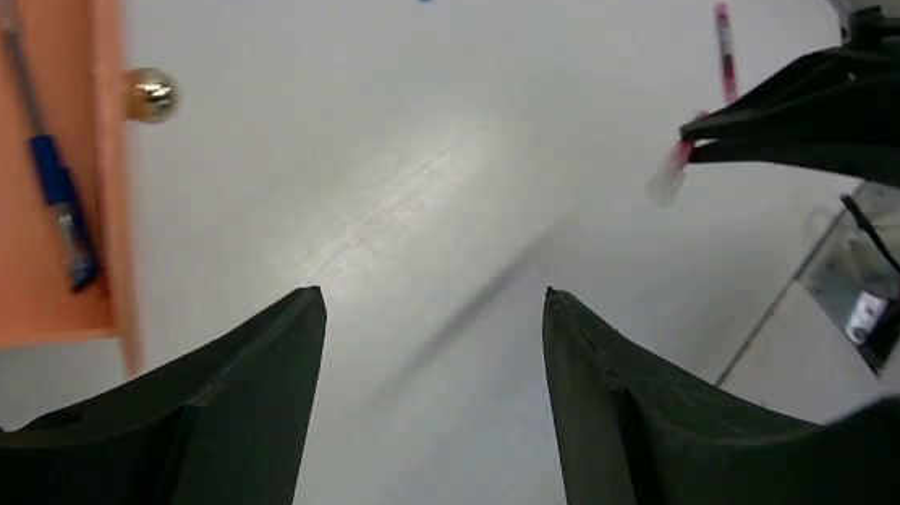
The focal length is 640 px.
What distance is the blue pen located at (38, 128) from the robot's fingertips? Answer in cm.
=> 20.6
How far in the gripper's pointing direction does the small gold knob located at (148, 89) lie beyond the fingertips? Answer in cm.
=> 12.2
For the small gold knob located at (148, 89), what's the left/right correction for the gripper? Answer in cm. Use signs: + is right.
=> -11.5
